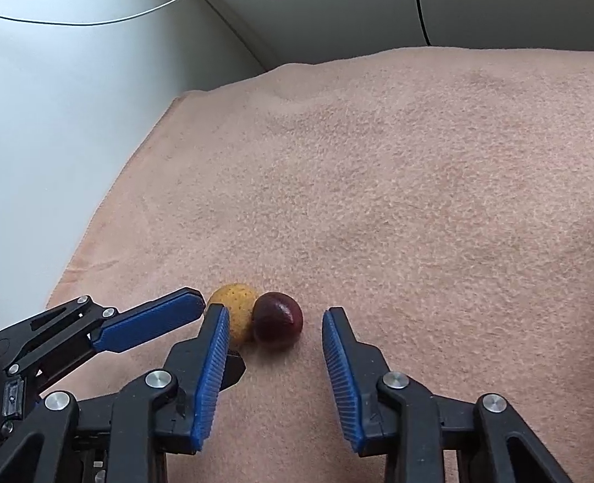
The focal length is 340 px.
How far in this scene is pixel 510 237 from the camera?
0.11 meters

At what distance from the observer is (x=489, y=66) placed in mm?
150

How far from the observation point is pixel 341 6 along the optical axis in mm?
304

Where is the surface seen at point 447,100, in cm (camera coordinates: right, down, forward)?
(8.1, -7.3, 15.5)

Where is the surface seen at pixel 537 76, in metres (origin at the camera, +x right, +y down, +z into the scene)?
(0.130, -0.085, 0.130)

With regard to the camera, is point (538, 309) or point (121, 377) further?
point (121, 377)

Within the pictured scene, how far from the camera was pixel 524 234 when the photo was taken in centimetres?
10.8

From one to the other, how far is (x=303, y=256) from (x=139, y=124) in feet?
0.95

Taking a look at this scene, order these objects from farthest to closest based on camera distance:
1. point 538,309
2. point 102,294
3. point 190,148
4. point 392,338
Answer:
point 190,148
point 102,294
point 392,338
point 538,309

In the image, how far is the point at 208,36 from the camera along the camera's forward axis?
0.38 meters

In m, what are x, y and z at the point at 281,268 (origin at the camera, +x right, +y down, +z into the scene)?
(-0.007, 0.013, 0.166)

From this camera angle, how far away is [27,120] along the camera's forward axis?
0.24 m

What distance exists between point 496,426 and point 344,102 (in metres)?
0.19

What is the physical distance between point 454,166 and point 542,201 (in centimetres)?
4.4

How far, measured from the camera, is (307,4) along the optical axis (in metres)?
0.32

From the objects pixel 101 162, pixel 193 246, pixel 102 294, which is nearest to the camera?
pixel 193 246

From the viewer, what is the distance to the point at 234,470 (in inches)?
4.81

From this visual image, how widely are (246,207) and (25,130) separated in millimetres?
251

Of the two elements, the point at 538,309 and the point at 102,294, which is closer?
the point at 538,309

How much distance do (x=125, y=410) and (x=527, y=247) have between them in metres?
0.14

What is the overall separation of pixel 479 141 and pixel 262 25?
365mm

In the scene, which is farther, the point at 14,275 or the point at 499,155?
the point at 14,275

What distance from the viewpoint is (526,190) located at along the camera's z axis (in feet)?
0.38
